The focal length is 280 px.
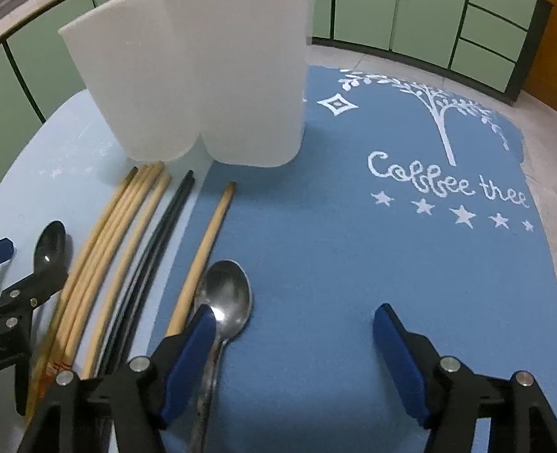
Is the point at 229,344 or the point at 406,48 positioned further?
the point at 406,48

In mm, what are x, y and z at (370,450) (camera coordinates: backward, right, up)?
(-86, 38, -96)

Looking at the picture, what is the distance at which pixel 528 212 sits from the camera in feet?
0.472

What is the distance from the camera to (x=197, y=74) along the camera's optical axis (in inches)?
4.94

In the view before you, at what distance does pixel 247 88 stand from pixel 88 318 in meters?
0.153

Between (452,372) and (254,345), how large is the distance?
8.4cm

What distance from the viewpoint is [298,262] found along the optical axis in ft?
0.457

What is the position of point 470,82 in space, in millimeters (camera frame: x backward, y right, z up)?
(-1185, 1095, 865)

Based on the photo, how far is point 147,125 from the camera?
0.161 metres

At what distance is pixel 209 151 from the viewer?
0.182 m

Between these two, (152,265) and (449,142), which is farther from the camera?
(449,142)

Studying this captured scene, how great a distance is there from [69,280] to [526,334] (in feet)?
0.902

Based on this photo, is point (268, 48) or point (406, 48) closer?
point (268, 48)

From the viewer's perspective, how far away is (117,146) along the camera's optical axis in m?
0.209

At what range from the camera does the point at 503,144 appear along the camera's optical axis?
18.4 centimetres

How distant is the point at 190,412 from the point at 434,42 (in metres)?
1.761

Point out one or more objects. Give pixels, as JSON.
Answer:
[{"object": "black spoon", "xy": [51, 244]}]

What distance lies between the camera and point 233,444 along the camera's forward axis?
92 millimetres
